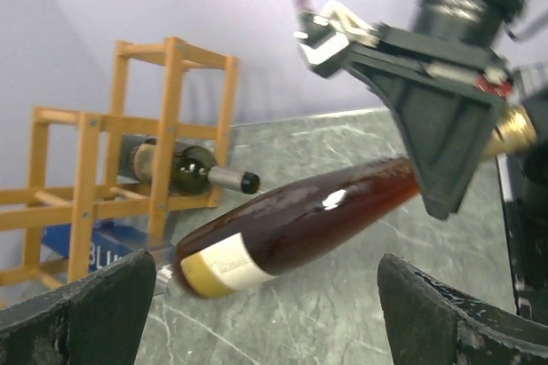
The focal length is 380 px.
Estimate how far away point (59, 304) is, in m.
0.09
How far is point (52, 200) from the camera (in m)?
0.48
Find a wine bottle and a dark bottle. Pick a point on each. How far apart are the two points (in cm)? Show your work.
Wine bottle: at (199, 173), depth ≈ 53.5 cm
Dark bottle: at (290, 226), depth ≈ 30.9 cm
Gap across the image ≈ 13.9 cm
Depth gap = 53.5 - 30.9 = 22.6 cm
Straight-line distance = sqrt(gap across the image^2 + depth gap^2) = sqrt(13.9^2 + 22.6^2) = 26.5 cm
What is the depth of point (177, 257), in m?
0.36
